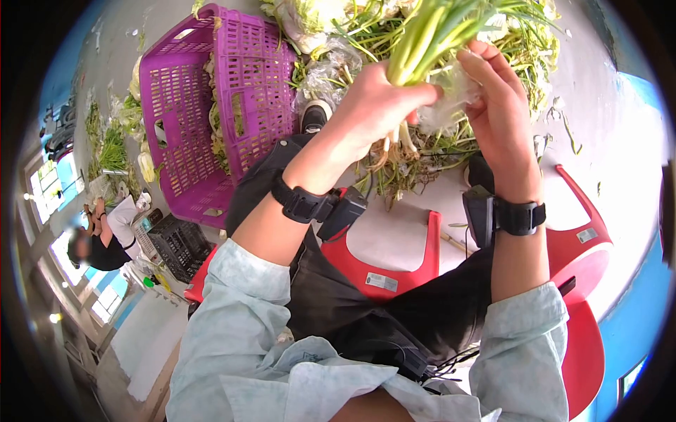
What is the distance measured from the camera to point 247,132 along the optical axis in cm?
46.7

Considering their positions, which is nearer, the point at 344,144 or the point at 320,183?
the point at 344,144

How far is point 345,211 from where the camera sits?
241mm

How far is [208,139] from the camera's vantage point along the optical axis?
2.450ft

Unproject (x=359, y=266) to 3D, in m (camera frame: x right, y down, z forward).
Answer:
(0.033, 0.125, 0.519)

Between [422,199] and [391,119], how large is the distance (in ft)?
2.191

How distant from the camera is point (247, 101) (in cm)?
44.2

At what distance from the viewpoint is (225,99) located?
36.3 centimetres

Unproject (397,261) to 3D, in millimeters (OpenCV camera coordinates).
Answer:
(239, 222, 993)

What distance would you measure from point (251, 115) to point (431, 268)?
0.648 meters

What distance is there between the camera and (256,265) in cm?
23.1

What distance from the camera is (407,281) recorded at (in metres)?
0.507

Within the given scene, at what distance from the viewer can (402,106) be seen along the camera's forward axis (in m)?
0.176

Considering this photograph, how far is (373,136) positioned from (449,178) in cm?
64.4

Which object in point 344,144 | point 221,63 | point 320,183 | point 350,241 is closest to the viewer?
point 344,144

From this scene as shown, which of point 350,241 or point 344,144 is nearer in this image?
point 344,144

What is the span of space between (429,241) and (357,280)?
31.8 cm

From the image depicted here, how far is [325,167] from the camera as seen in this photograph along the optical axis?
20.4 cm

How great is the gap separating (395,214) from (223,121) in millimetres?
695

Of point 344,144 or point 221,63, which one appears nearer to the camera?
point 344,144

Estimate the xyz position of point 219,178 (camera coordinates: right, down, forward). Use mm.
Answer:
(-555, -160, 821)

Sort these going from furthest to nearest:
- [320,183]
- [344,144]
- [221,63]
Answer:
[221,63] > [320,183] > [344,144]

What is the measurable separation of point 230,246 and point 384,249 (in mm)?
807
